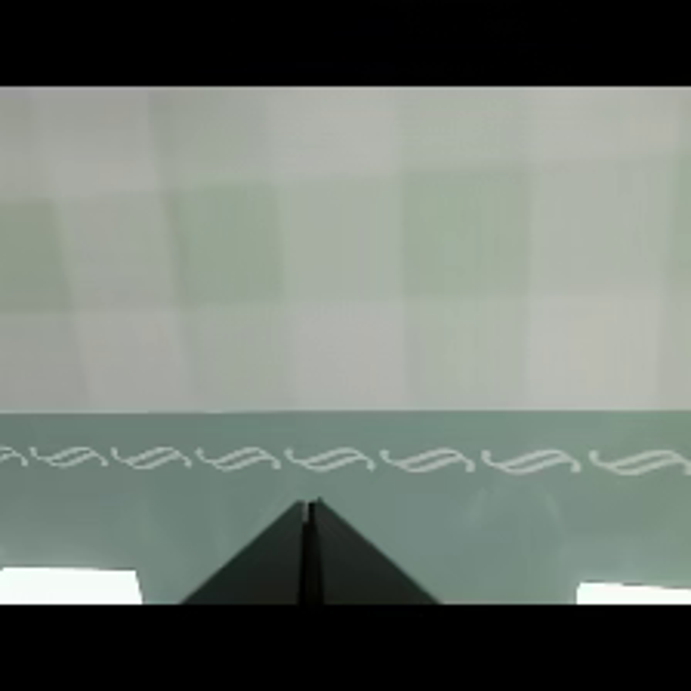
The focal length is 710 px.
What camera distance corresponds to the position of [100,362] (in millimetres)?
277

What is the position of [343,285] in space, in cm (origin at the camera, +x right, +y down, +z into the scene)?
(1.5, -3.4, 24.7)

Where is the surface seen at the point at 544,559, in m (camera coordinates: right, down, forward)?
(0.093, 0.067, 0.270)

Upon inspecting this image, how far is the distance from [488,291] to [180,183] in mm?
112

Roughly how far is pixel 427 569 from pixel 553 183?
5.96 inches

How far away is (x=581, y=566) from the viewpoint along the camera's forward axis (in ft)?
0.878

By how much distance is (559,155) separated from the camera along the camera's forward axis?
0.710ft

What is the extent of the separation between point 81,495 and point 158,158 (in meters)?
0.144

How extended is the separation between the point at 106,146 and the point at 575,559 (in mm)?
228

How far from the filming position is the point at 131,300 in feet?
0.868

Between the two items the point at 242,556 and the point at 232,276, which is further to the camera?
the point at 232,276

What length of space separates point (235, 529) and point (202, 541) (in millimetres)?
17

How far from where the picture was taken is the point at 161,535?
298 millimetres

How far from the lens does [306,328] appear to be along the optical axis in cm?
25.5

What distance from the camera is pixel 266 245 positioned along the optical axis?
0.810ft

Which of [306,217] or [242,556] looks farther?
[306,217]

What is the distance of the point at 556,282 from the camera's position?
23.2cm

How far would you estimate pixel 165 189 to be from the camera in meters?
0.247

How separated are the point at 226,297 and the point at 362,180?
0.209ft

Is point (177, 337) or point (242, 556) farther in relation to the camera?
point (177, 337)

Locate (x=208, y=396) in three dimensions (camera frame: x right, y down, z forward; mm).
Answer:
(-35, 5, 272)
